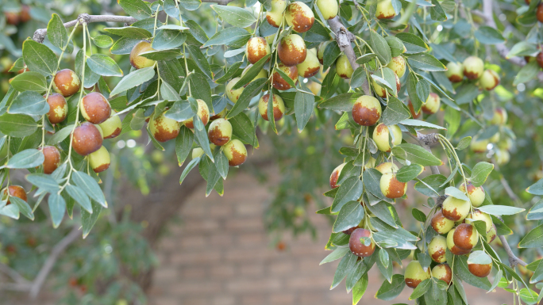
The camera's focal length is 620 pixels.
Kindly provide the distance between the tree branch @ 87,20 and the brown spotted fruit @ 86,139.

0.14 m

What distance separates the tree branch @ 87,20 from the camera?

0.63 m

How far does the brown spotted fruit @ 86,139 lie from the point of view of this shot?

0.57 m

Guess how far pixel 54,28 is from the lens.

0.61 m

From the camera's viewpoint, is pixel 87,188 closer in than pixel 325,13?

Yes

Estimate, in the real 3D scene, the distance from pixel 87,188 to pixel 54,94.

0.11 m

